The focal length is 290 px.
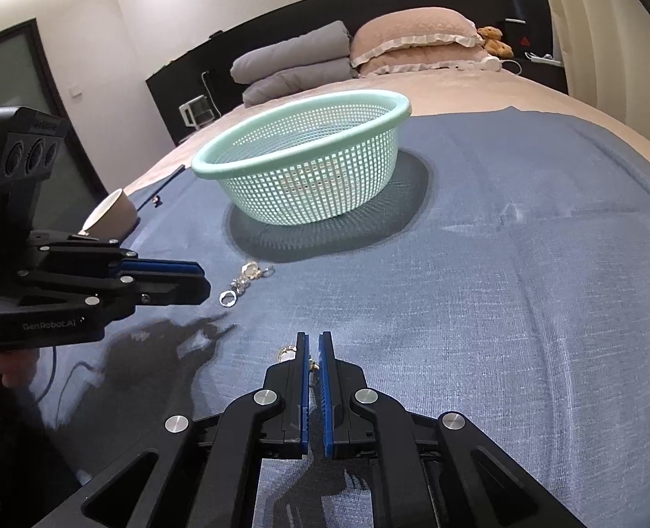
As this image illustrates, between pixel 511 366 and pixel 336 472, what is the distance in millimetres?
91

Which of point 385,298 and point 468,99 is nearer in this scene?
point 385,298

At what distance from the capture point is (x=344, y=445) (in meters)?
0.063

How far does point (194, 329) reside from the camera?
178 mm

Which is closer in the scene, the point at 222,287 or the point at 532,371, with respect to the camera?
the point at 532,371

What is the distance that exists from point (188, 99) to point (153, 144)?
462 millimetres

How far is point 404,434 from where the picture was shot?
61mm

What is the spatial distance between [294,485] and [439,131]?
1.292 feet

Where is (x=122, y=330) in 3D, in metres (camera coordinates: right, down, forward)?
(-0.175, 0.058, 0.197)

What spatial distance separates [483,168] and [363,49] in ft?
4.129

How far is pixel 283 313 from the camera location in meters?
0.171

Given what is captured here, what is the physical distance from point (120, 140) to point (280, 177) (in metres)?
2.161

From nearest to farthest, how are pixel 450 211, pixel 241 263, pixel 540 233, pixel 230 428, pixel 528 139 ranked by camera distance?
pixel 230 428, pixel 540 233, pixel 450 211, pixel 241 263, pixel 528 139

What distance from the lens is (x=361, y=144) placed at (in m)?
0.180

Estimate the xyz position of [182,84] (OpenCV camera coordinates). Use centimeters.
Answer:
(-105.7, -138.3, 164.9)

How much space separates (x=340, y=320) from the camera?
155 mm

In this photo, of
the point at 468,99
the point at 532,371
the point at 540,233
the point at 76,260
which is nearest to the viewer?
the point at 532,371

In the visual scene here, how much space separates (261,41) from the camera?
4.504 ft

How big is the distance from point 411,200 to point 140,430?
260mm

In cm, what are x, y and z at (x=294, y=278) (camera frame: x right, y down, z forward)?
(-2.1, 1.0, 19.4)

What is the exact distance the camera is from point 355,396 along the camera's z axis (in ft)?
0.254

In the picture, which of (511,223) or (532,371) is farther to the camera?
(511,223)

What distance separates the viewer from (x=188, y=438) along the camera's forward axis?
56 millimetres
